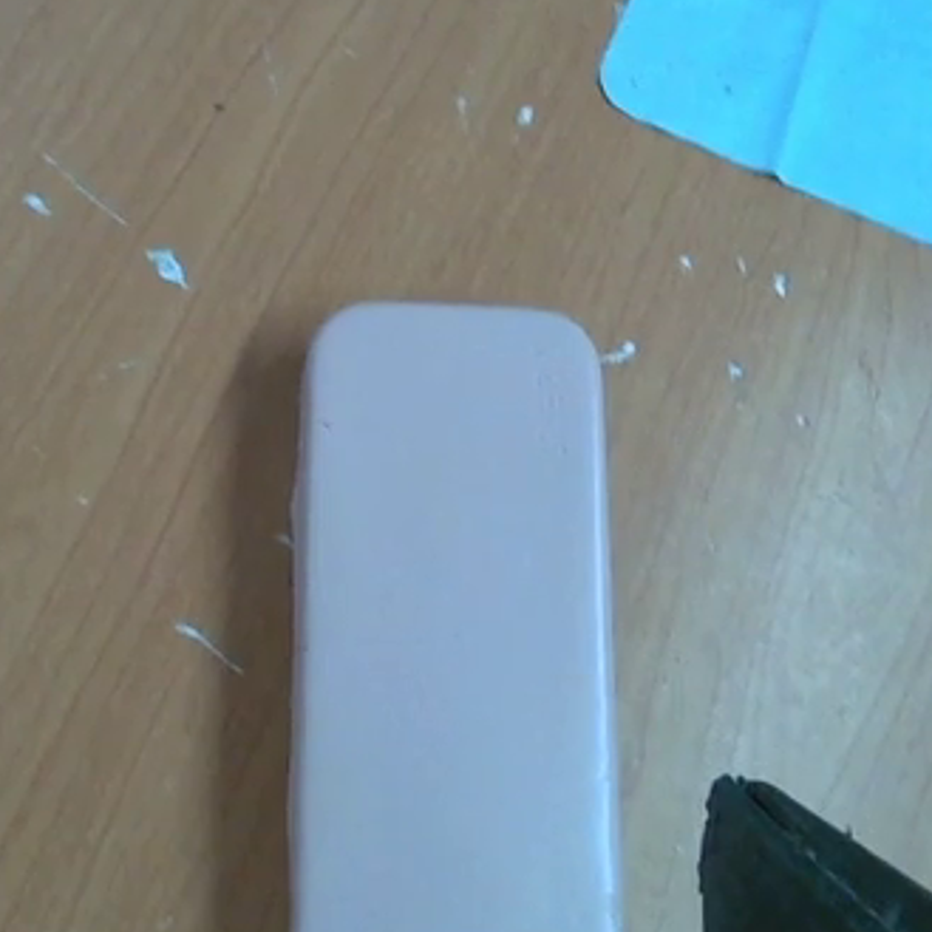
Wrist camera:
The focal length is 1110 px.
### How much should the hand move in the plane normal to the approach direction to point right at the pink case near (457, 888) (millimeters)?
26 mm to the right, 101 mm down.

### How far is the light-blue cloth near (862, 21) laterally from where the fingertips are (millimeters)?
159 mm to the right.

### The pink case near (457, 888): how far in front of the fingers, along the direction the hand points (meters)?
0.093 m.

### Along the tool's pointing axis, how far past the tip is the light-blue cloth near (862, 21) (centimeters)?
28.2 cm.

